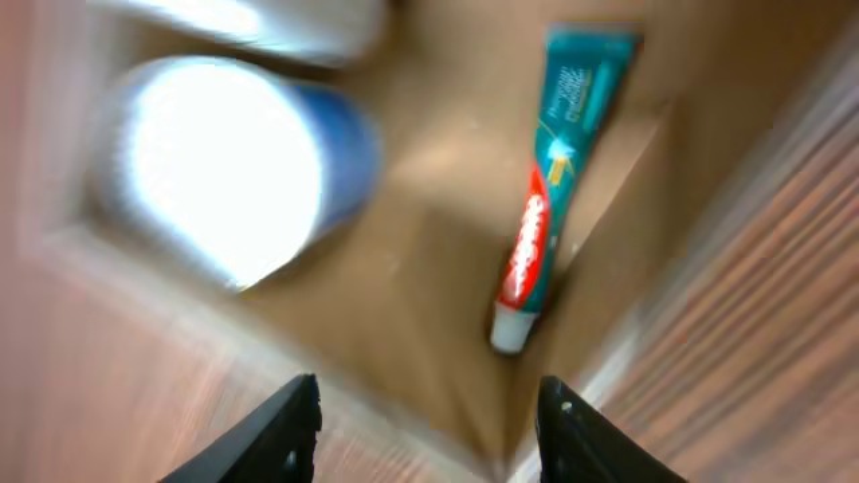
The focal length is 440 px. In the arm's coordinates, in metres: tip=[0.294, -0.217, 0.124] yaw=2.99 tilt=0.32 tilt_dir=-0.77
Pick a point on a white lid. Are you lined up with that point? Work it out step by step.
White lid: at (230, 167)
Where the gripper would land: (498, 241)
Gap right in the picture ≈ -0.085 m
Gap up in the picture ≈ 0.042 m
Picture right, in the arm's axes = (cos(yaw), sin(yaw)) = (cos(2.99), sin(2.99)) = (-0.989, 0.151)
Picture up, in the arm's axes = (-sin(yaw), cos(yaw)) = (-0.151, -0.989)
Move = gap right · picture right + gap up · picture up = -0.085 · (-0.989, 0.151) + 0.042 · (-0.151, -0.989) = (0.078, -0.054) m
Target = tip + move = (0.294, -0.217) + (0.078, -0.054) = (0.372, -0.271) m
Distance to move = √(0.078² + (-0.054)²) = 0.095 m
Lined up (within 0.02 m)? 0.095 ≥ 0.02, so no
